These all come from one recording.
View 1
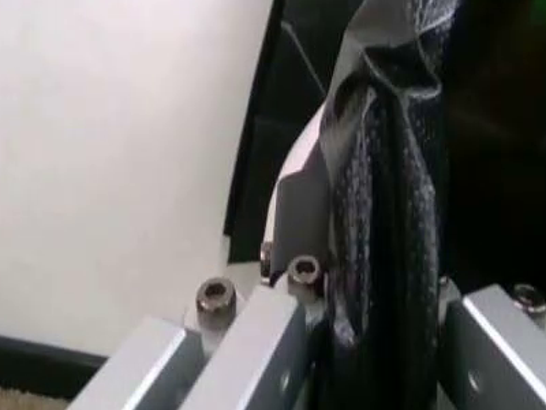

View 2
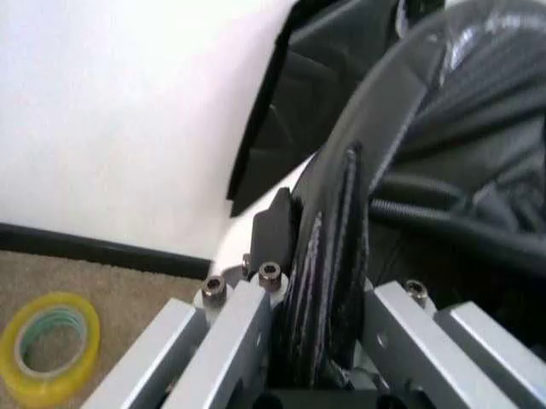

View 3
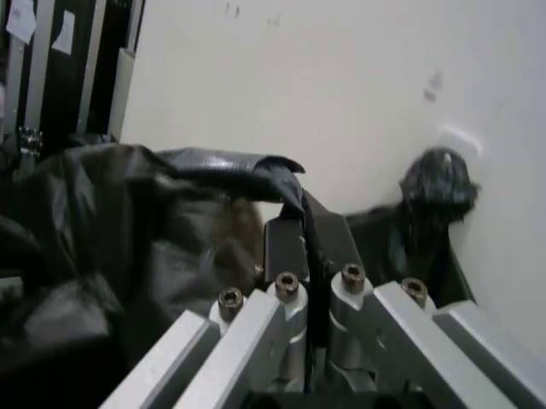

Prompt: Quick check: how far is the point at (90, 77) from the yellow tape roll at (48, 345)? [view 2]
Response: approx 32.2 cm

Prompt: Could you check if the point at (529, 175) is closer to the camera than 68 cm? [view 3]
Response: Yes.

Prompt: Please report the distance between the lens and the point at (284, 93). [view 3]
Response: Somewhere near 48.3 cm.

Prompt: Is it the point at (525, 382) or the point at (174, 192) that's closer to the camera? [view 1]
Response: I'd say the point at (525, 382).

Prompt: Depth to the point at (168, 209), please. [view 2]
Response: Somewhere near 50.2 cm.

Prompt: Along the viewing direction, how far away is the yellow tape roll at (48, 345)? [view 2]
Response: Estimated at 43.4 cm.

